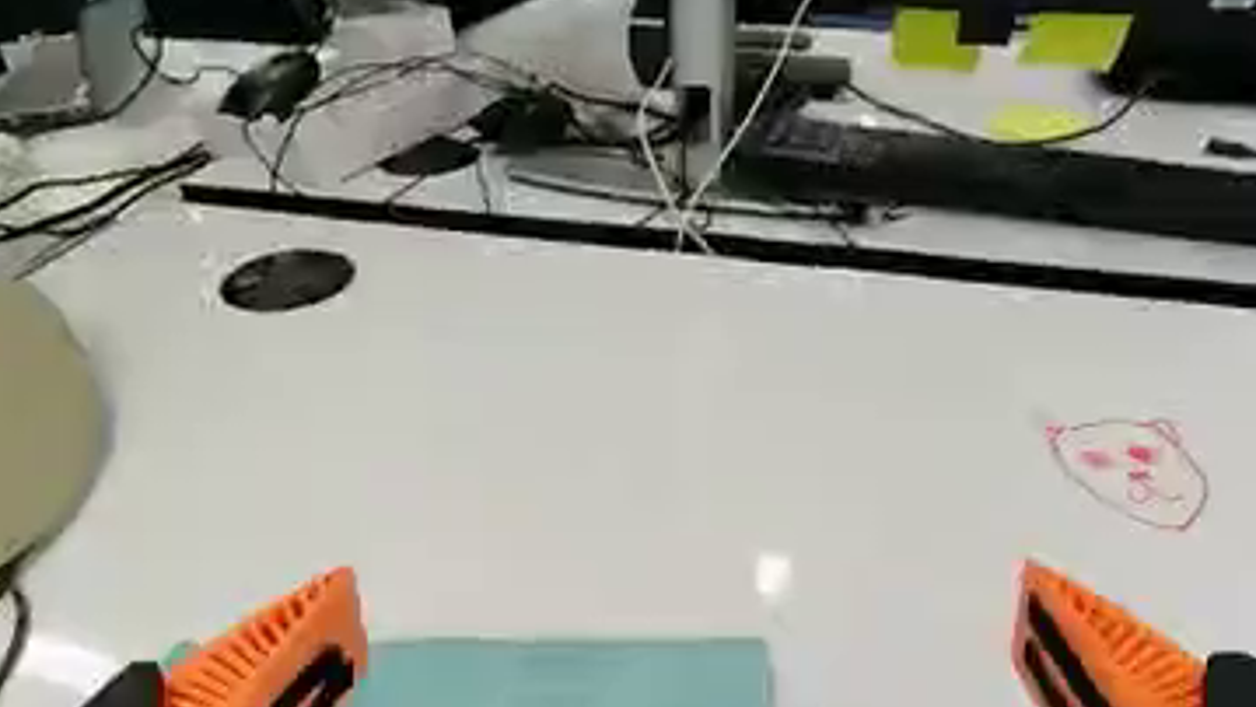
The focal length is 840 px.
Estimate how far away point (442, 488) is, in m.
0.420
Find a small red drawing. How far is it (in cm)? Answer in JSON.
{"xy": [1131, 467], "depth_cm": 43.9}
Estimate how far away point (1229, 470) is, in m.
0.437
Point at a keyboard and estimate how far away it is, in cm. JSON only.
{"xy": [806, 159], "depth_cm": 66.3}
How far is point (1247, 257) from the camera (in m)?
0.608
